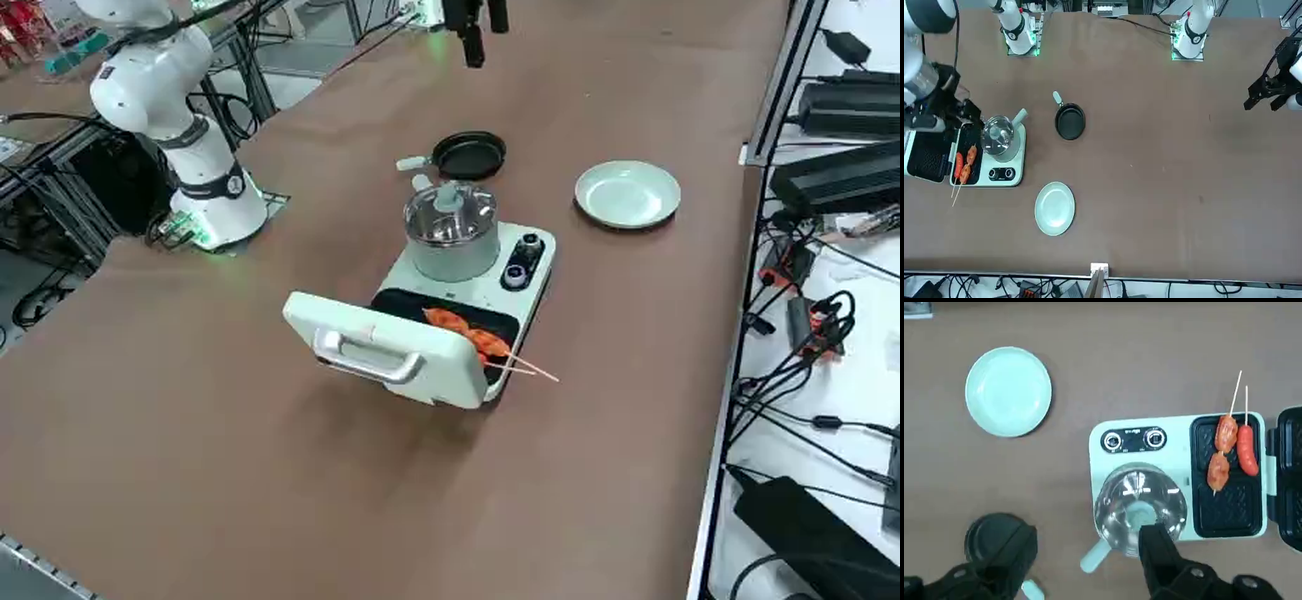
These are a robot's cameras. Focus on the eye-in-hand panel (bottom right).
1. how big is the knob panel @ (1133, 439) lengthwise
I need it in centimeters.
About 13.4 cm, I think.
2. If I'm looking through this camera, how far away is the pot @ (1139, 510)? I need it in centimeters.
That's 38.6 cm.
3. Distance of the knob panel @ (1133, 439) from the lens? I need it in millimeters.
That's 491 mm.
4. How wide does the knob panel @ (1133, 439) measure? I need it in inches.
That'd be about 1.9 in.
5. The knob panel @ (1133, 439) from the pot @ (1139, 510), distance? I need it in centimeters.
Close to 15.9 cm.
